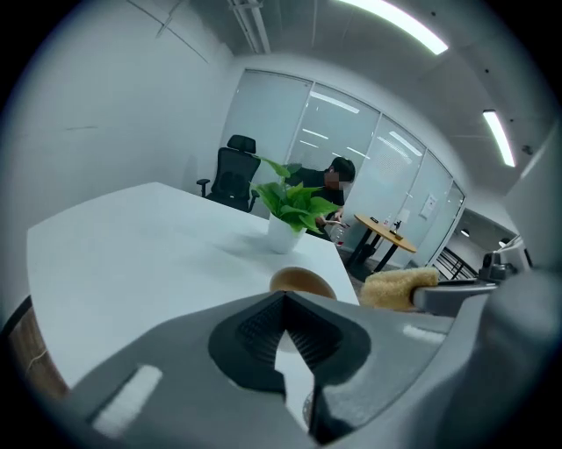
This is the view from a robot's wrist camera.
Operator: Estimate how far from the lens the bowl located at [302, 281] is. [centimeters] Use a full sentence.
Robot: The estimated depth of the bowl located at [302, 281] from the camera is 22.2 centimeters.
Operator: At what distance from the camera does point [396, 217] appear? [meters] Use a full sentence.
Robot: The distance from the camera to point [396, 217] is 1.893 meters.
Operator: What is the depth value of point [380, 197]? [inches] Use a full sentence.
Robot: The distance from the camera to point [380, 197] is 72.0 inches.
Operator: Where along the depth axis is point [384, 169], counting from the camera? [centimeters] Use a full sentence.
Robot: Point [384, 169] has a depth from the camera of 166.7 centimeters.
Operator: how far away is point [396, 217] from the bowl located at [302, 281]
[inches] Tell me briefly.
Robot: Straight-line distance, the bowl located at [302, 281] to point [396, 217]: 101.9 inches.
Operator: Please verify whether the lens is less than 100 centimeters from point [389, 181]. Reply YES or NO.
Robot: NO
